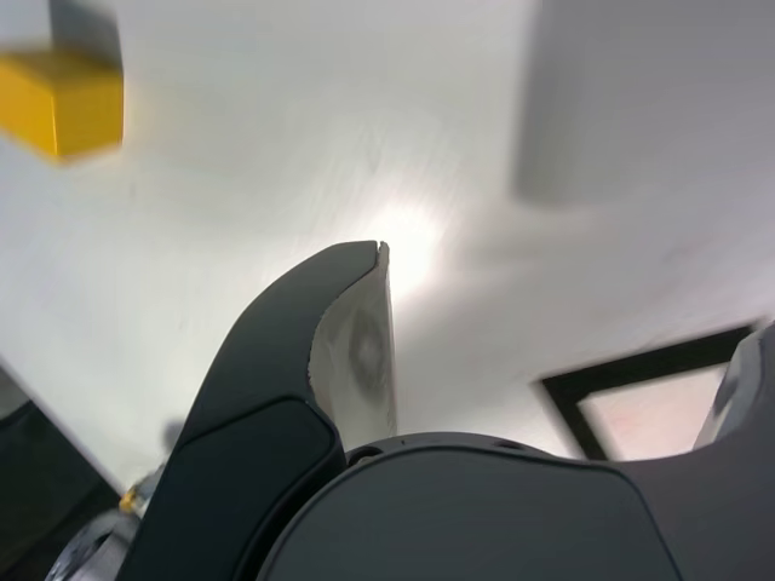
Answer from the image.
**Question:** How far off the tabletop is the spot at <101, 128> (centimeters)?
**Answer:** 1.6cm

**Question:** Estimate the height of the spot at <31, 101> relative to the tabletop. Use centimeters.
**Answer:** 3.9cm

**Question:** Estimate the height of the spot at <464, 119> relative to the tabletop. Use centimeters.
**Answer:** 0.0cm

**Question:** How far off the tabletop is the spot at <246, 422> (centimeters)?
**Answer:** 15.8cm

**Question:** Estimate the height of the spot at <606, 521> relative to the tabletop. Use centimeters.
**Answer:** 16.0cm

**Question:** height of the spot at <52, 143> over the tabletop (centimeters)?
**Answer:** 3.8cm

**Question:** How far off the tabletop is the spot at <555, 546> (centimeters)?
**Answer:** 16.5cm

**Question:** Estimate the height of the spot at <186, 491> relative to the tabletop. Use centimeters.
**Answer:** 17.0cm

